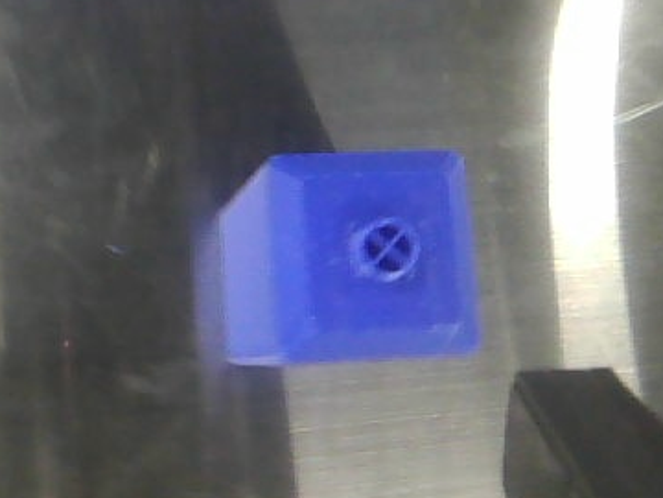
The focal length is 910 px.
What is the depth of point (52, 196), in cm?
26.3
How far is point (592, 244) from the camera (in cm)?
28.6
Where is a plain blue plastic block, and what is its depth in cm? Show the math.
Pixel: (347, 246)
Edge pixels: (342, 153), (353, 358)
Size in the image = √((353 - 342)² + (358 - 153)²) = 205 px
True size ≈ 4.5 cm
Depth = focal length · true size / size in the image = 910 · 4.5 / 205 = 20.0 cm
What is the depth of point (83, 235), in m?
0.262
